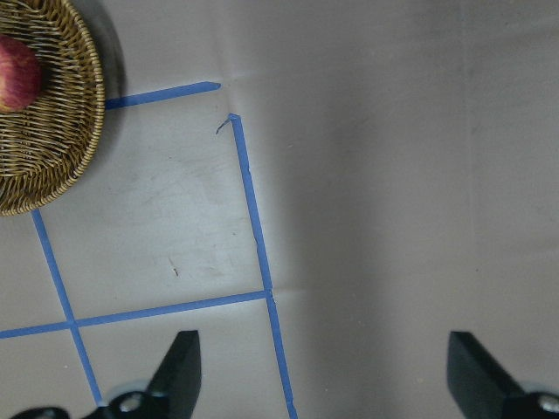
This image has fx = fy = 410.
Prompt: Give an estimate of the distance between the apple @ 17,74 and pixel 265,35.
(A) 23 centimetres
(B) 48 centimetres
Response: (A) 23 centimetres

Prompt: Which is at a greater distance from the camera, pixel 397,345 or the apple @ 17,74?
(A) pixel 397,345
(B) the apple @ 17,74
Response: (A) pixel 397,345

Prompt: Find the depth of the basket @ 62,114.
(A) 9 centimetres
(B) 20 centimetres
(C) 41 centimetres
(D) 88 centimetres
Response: (C) 41 centimetres

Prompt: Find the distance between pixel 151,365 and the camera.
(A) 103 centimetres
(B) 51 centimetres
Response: (B) 51 centimetres

